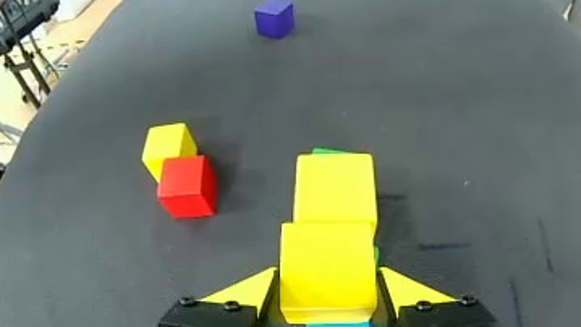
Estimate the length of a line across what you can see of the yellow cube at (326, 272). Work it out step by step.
Physical span ≈ 2.9 cm
Opposite edges: (280, 272), (374, 272)
Apparent span = 374 − 280 = 94 px
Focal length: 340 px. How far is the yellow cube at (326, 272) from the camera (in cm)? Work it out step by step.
Distance = focal length × physical span / apparent span = 340 × 2.9 / 94 = 10.5 cm
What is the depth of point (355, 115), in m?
0.272
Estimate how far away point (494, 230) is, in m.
0.208
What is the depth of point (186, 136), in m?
0.228
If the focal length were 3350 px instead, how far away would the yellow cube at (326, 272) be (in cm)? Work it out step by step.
Distance = focal length × physical span / apparent span = 3350 × 2.9 / 94 = 103.4 cm
